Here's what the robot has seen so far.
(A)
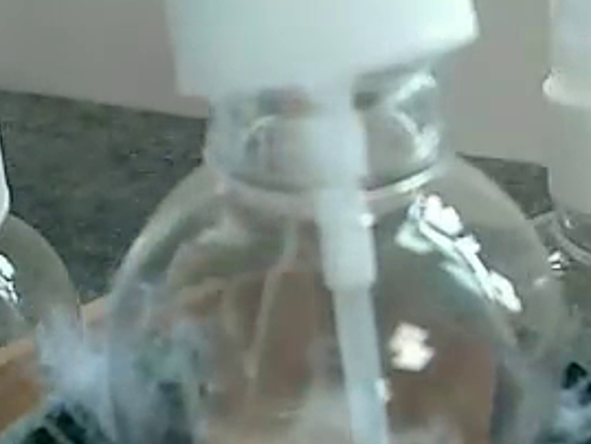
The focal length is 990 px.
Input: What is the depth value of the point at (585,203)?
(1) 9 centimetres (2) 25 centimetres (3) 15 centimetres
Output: 3
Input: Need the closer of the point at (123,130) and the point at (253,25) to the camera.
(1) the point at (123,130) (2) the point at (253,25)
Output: 2
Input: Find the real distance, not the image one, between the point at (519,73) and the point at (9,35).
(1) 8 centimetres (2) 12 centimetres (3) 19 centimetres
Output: 3
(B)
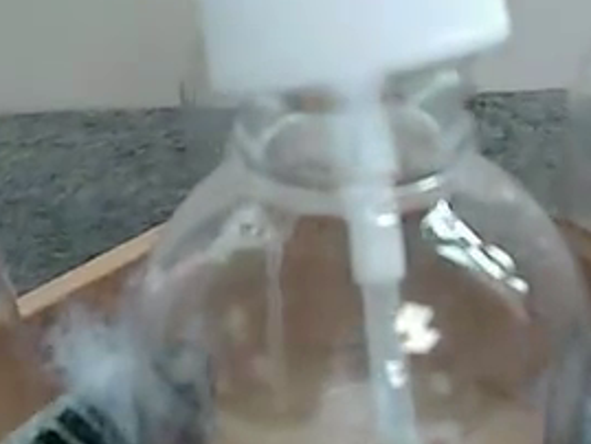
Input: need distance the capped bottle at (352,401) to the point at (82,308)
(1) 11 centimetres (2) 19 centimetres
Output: 1
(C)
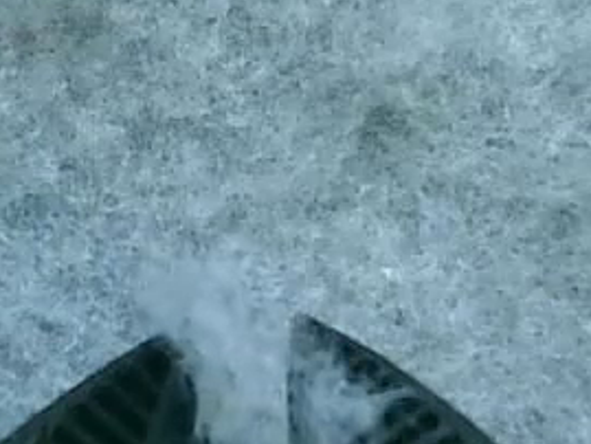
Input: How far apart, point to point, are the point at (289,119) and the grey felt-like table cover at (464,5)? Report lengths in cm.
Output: 3 centimetres
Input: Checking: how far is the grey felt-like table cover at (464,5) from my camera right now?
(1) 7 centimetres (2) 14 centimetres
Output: 2
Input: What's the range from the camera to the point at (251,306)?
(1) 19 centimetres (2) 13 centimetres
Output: 2
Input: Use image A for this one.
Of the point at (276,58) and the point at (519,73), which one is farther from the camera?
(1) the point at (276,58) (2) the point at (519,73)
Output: 2
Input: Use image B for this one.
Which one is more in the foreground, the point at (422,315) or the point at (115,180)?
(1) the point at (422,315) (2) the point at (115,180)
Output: 1
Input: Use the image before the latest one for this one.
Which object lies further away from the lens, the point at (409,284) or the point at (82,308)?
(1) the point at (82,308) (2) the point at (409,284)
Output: 1
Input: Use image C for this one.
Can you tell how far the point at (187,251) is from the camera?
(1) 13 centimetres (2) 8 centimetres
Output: 1
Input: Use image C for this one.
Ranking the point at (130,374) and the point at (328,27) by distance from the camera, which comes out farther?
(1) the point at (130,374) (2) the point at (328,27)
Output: 2
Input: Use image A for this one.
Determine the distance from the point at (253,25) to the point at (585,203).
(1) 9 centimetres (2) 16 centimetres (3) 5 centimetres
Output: 1
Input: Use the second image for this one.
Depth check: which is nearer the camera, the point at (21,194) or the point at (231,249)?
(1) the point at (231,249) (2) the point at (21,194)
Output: 1
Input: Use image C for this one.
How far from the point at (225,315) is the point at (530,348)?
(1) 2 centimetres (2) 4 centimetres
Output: 2
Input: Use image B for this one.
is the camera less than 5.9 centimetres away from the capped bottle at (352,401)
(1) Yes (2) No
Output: 2
